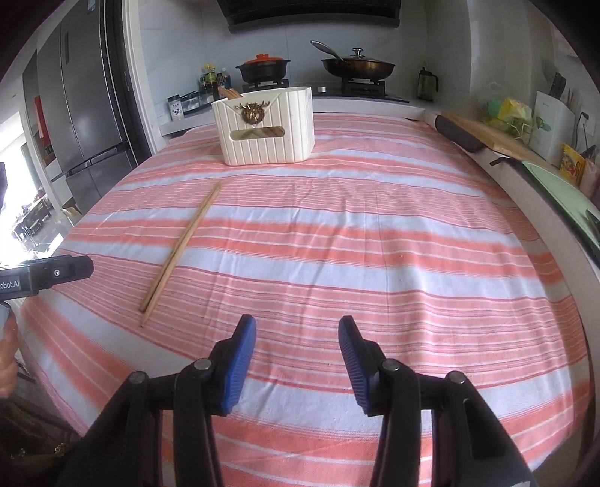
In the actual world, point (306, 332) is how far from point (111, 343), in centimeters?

18.1 cm.

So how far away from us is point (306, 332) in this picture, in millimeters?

159 mm.

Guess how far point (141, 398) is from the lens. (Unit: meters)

0.053 m.

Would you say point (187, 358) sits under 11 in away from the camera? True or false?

True.

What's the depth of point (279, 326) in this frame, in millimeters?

164 mm.

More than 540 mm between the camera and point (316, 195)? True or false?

False.

